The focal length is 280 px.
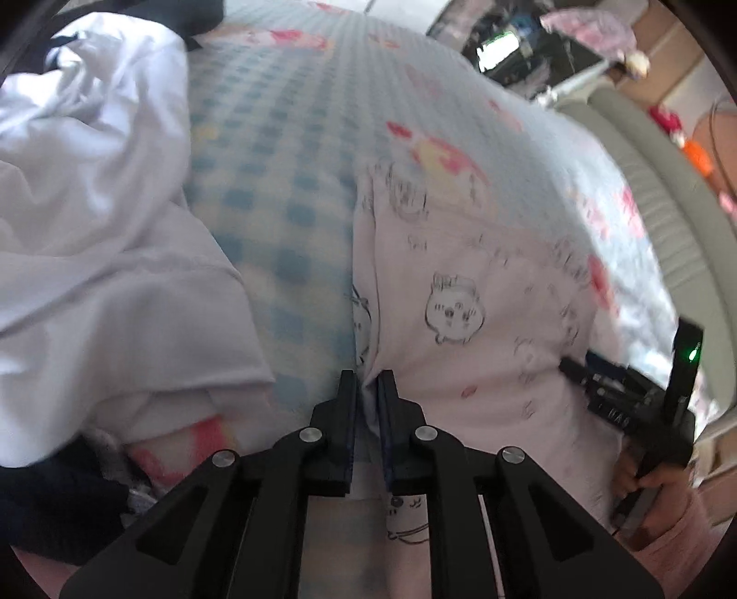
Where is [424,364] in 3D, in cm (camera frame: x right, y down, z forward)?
(3.0, 2.7, 13.1)

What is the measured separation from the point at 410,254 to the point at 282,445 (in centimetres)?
11.6

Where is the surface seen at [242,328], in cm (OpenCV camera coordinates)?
(-4.2, 0.8, 9.5)

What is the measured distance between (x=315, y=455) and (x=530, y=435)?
0.486ft

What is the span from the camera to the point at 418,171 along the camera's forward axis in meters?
0.214

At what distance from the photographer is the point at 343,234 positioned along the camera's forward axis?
13.9 centimetres

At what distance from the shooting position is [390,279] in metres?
0.139

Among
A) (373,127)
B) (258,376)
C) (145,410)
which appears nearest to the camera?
(145,410)

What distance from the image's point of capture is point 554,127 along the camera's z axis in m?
0.647

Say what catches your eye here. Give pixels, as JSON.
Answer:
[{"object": "crumpled white garment", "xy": [92, 207]}]

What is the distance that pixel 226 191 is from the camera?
0.124 metres

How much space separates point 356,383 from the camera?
108mm

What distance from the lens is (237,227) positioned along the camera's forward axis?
4.60 inches

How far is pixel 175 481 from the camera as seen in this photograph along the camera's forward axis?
0.061 metres

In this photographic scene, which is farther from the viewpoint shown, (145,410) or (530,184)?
(530,184)

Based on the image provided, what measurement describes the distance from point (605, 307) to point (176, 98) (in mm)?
550

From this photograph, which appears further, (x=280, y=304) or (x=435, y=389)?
(x=435, y=389)

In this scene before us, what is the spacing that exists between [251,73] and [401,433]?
1.058 ft
